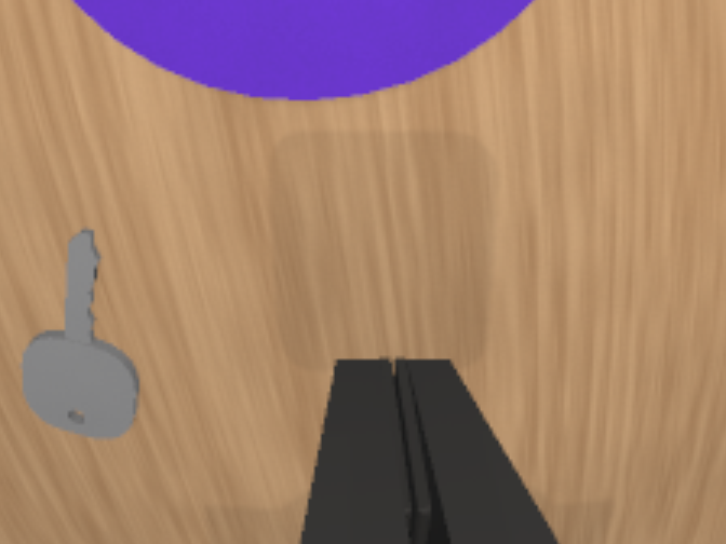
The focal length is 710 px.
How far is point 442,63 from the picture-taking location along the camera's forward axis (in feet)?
0.370

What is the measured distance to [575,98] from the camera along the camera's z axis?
0.120 meters

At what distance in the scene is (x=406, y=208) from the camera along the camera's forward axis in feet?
0.425

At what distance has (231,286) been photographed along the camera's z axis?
0.137 metres

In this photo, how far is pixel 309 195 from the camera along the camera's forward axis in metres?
0.128
